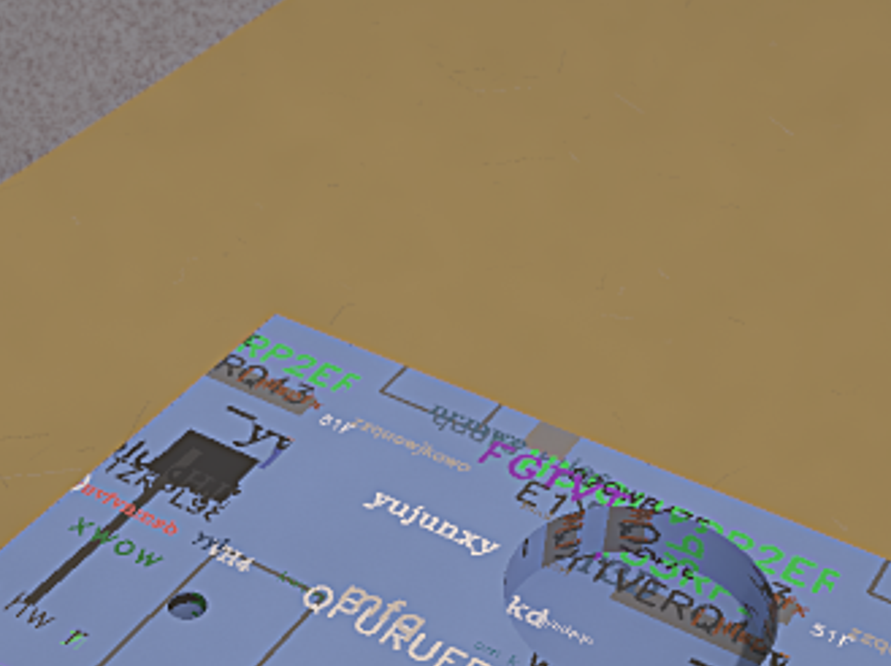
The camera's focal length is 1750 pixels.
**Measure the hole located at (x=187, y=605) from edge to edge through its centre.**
0.6 centimeters

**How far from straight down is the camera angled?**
54°

